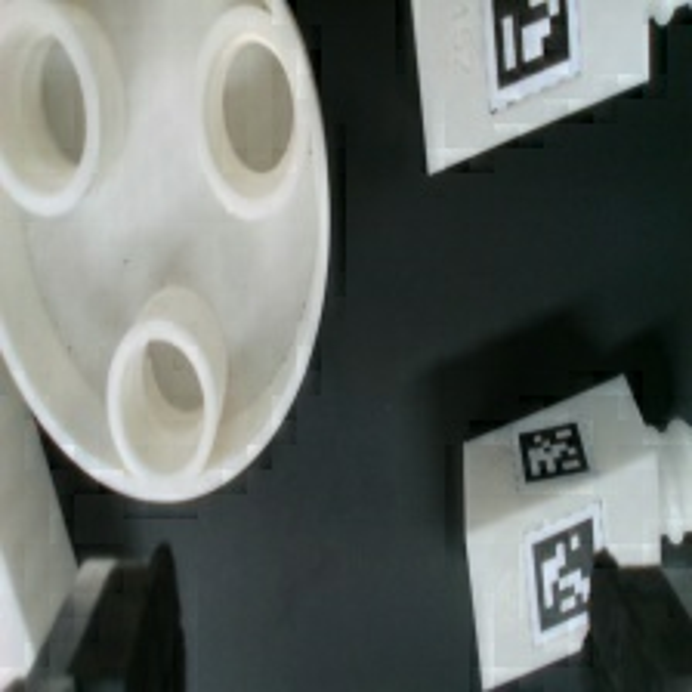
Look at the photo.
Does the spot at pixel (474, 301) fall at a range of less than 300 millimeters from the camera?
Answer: Yes.
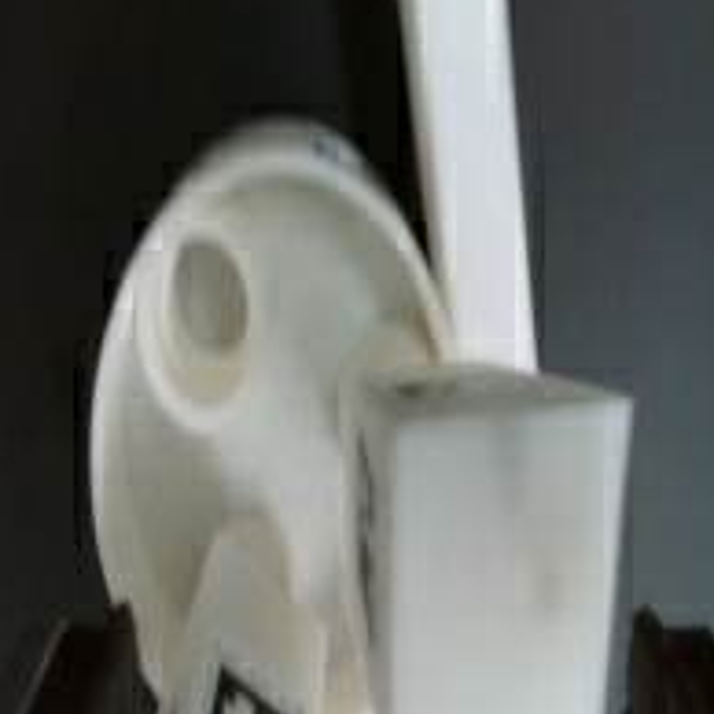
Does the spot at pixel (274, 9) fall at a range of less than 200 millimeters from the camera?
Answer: Yes.
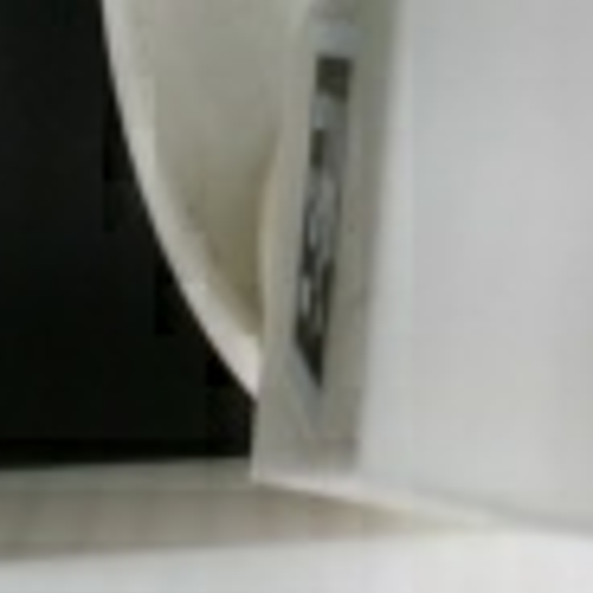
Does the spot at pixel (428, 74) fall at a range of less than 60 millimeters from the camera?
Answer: No.
